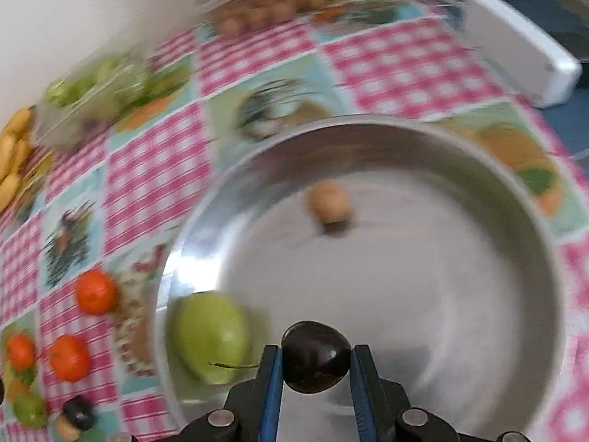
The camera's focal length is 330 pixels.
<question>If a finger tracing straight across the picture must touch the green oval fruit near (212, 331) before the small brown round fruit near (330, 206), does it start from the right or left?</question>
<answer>left</answer>
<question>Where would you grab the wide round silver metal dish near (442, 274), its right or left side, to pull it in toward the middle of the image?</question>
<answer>left</answer>
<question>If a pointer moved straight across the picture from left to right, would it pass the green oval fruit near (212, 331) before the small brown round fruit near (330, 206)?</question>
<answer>yes</answer>
